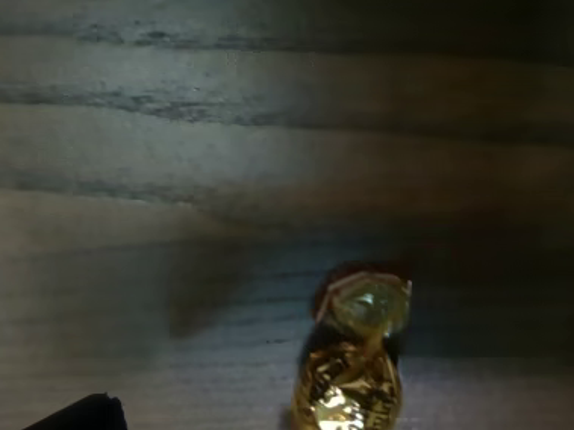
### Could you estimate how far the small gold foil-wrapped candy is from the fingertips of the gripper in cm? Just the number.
0.4

